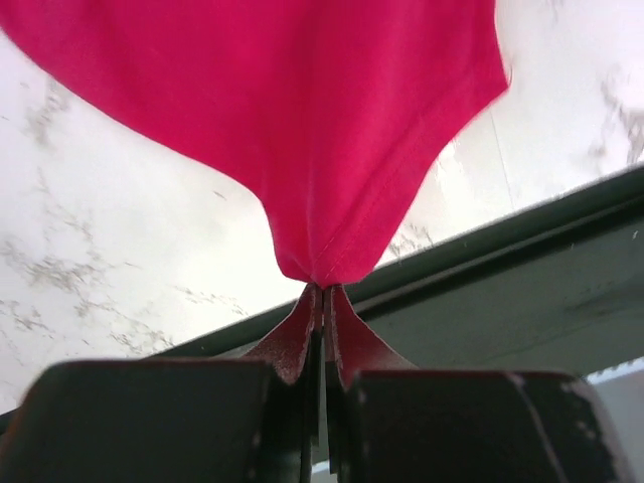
The image puts the point at (289, 94) at a depth of 18.3 centimetres.
The range from the camera to the point at (390, 351) is 8.4 centimetres.
Seen from the camera, the point at (383, 102) lies at a depth of 18.1 centimetres.
